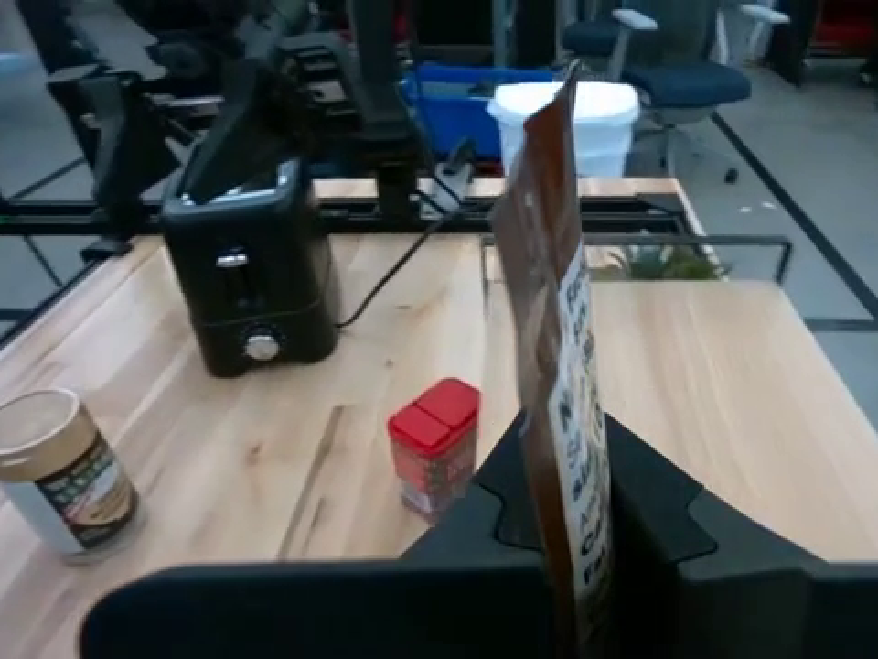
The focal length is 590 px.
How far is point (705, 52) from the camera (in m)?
2.775
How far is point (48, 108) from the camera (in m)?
3.760
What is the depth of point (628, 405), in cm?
30.8
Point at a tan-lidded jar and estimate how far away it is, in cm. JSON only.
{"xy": [39, 445], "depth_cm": 34.0}
